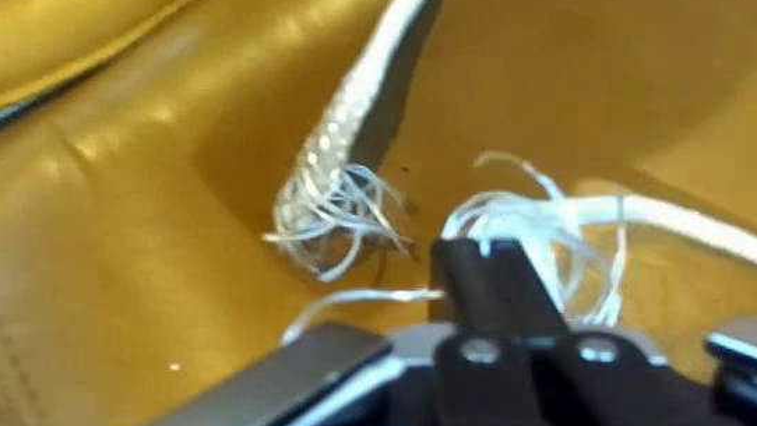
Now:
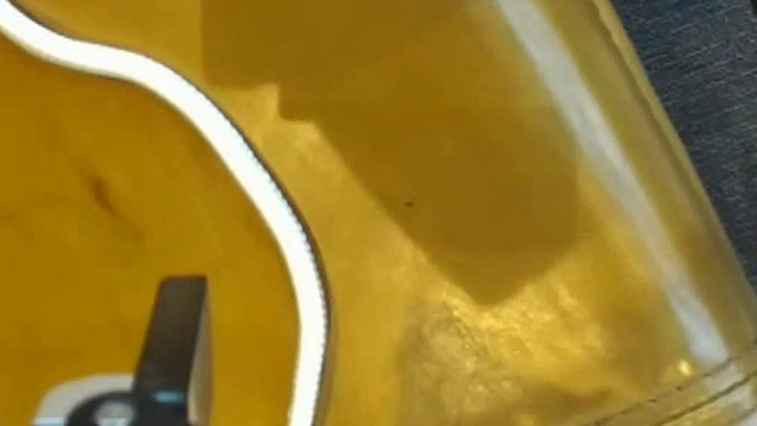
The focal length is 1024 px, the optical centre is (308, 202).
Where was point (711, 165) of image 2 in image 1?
out of view
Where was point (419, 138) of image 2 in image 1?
out of view
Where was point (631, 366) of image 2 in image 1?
out of view
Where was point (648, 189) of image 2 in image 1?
out of view
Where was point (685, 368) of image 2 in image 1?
out of view
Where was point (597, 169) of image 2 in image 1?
out of view
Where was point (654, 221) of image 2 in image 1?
out of view
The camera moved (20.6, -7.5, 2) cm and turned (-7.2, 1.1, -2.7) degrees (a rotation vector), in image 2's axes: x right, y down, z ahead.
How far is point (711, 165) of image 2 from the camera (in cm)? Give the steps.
Match in image 1: out of view, so can't triangulate
Estimated depth ≈ 93.6 cm
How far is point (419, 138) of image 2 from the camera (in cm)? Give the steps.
Match in image 1: out of view, so can't triangulate
Estimated depth ≈ 23.8 cm
